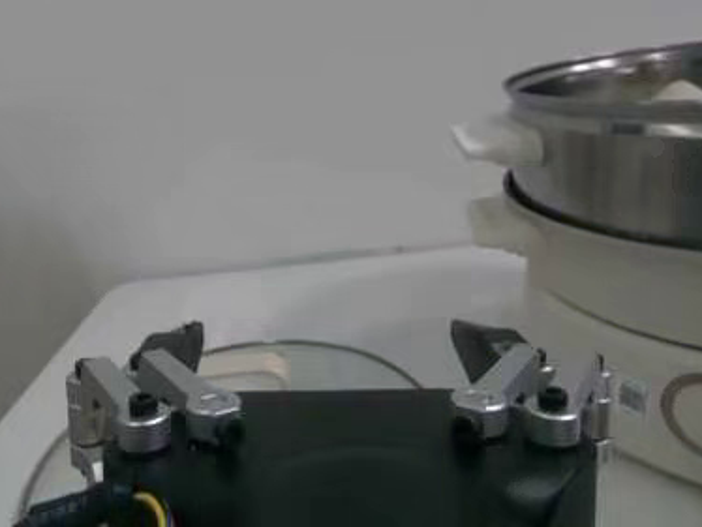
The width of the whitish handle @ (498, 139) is 47mm.
